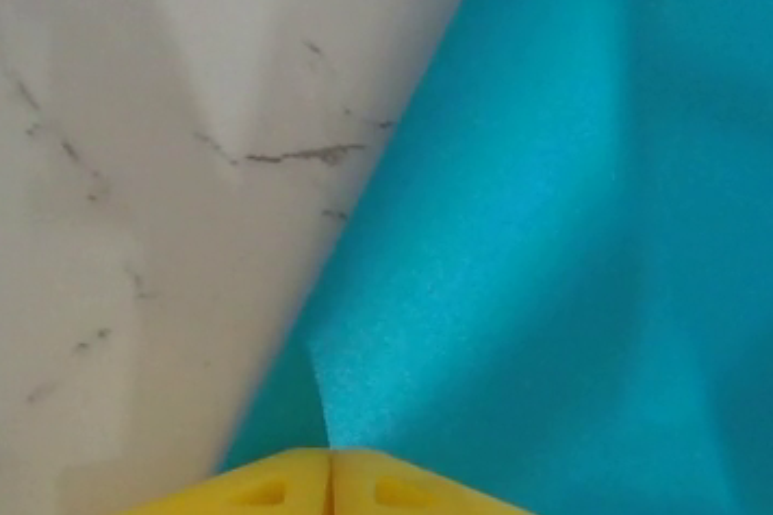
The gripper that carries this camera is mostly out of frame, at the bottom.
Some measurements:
pointing at the teal paper sheet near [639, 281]: required horizontal and vertical move
Answer in a sentence.
=> I'd say 3.8 centimeters right and 1.5 centimeters up.
After going 1 centimeter forward, am I still short of the teal paper sheet? Yes or no?
=> Yes
